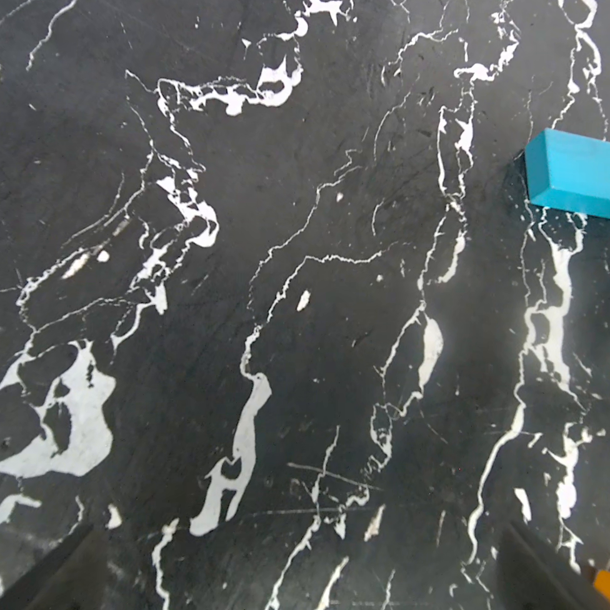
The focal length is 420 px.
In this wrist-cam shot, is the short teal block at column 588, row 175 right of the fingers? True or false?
True
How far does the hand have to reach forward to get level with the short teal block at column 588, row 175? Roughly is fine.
13 cm
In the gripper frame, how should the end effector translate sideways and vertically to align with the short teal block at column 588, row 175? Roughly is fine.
13 cm right and 5 cm up
